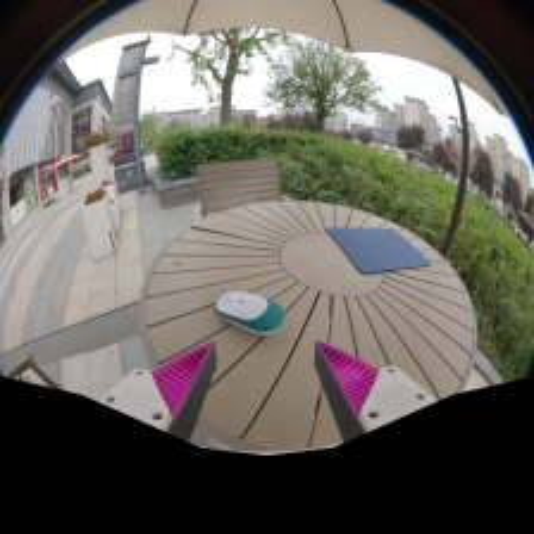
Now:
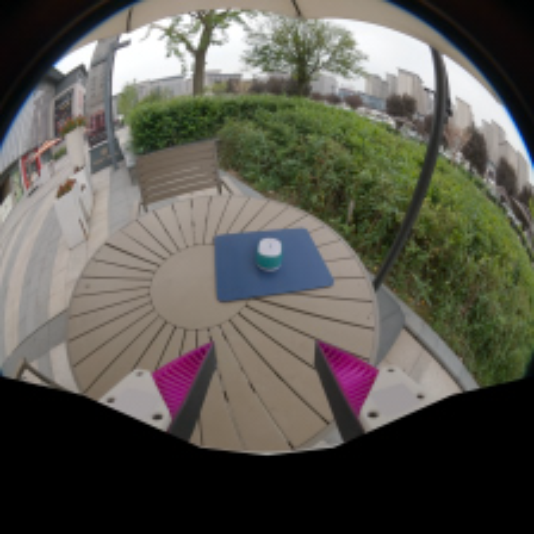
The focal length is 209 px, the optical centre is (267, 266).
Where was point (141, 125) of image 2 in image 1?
[175, 148]
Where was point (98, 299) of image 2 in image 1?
[202, 273]
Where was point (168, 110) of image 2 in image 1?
[201, 137]
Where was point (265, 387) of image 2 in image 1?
[429, 335]
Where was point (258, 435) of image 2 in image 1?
[440, 376]
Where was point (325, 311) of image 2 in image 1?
[436, 281]
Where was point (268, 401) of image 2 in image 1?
[436, 345]
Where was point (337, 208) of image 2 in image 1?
hidden
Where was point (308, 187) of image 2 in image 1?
hidden
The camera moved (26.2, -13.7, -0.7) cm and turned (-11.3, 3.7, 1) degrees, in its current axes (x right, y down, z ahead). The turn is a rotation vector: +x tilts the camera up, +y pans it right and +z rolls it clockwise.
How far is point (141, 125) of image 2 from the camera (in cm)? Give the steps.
Same point in image 1: (175, 148)
Lens distortion: too large to triangulate
Depth by eye ~ 206.4 cm
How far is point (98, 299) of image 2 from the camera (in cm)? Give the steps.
Same point in image 1: (202, 273)
Lens distortion: too large to triangulate
Depth by eye ~ 37.5 cm
